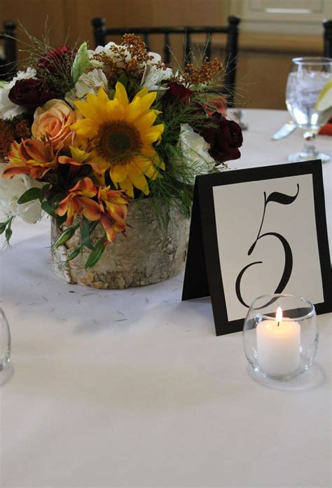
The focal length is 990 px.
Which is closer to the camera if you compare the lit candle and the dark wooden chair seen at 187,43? The lit candle.
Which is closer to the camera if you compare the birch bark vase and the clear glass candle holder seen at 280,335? The clear glass candle holder.
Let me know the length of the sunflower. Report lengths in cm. 11.5 cm.
